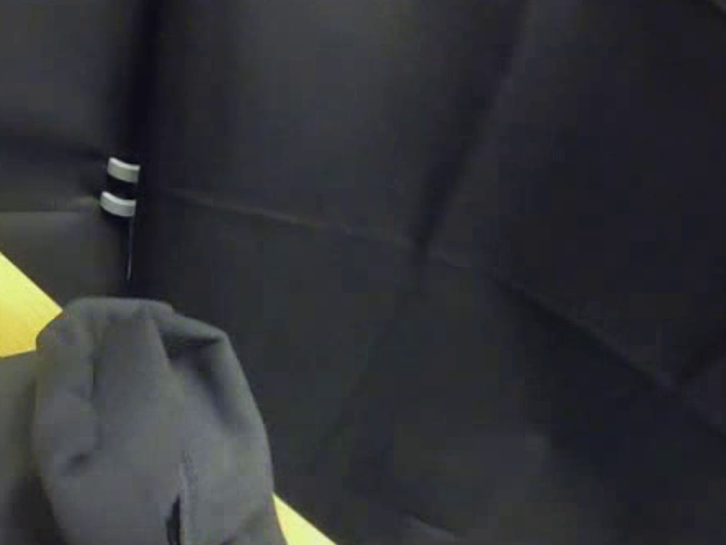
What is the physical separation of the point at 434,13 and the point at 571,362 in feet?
1.178

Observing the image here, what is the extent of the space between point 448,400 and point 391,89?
0.338m

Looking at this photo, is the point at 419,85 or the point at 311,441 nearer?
the point at 419,85

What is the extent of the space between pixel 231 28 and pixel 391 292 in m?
0.295

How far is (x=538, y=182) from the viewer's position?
1.414 ft

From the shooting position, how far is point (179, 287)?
0.524 metres

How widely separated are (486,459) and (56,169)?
0.578 m

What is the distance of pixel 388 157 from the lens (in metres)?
0.437

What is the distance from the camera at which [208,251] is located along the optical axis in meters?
0.494

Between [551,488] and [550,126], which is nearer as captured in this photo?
[550,126]

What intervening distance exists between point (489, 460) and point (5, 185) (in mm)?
614

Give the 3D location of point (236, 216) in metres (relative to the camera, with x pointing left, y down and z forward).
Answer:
(0.114, -0.058, 0.471)

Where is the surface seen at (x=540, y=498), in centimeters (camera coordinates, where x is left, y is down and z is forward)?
(-23.5, 27.1, 54.4)

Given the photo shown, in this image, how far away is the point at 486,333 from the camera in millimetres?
496

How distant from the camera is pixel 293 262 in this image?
0.490 metres

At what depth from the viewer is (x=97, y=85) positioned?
1.413ft

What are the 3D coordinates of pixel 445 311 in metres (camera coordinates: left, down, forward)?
(-0.080, 0.039, 0.495)

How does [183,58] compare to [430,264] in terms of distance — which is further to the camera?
[430,264]

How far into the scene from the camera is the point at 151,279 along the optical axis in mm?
534

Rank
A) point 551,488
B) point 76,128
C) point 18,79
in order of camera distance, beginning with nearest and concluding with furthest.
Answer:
point 18,79 → point 76,128 → point 551,488

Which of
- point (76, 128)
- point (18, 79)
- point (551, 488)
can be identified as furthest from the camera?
point (551, 488)

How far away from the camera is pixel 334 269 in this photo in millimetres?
490

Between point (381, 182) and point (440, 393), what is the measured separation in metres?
0.245
